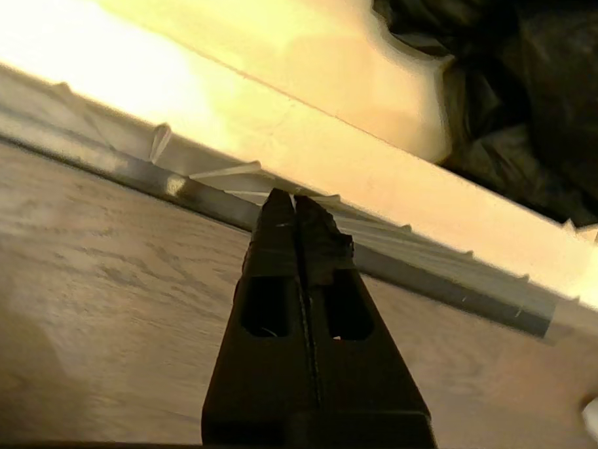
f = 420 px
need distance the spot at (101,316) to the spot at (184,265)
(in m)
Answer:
approx 0.113 m
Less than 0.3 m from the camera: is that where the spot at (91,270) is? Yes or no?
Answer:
No.
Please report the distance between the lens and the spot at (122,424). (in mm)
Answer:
That's 485 mm.
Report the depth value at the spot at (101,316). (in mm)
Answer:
Roughly 470 mm from the viewpoint.
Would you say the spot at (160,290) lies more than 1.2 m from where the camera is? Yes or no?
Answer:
No.
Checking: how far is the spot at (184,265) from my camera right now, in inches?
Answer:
19.7 in, roughly.
